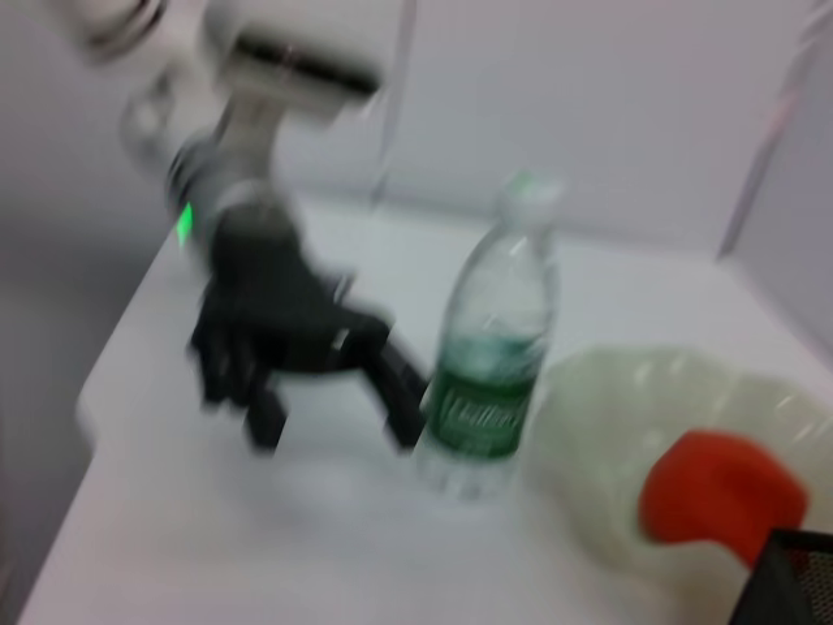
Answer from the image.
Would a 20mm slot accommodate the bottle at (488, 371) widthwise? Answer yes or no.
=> No.
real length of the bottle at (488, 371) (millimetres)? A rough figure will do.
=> 184
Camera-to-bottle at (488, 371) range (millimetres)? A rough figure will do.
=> 415
